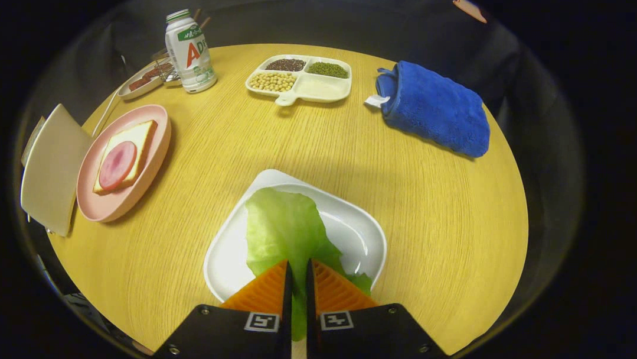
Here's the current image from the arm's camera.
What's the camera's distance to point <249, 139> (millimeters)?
218 millimeters

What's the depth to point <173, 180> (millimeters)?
184 millimeters

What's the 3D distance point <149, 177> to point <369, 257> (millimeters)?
261 millimeters

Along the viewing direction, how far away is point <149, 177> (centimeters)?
15.5 centimeters

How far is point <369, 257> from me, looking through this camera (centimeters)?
16.2 centimeters

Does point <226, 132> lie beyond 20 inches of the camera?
Nope

